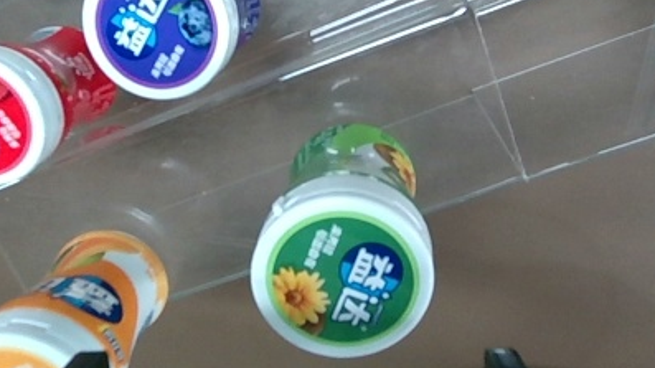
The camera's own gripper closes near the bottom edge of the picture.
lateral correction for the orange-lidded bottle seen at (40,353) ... left
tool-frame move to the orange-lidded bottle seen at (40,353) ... left 8.8 cm / down 2.2 cm / forward 4.5 cm
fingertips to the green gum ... right 1.0 cm / up 1.5 cm / forward 3.4 cm
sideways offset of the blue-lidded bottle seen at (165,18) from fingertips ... left 5.5 cm
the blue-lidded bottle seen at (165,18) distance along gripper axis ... 8.6 cm
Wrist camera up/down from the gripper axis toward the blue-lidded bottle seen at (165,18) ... up
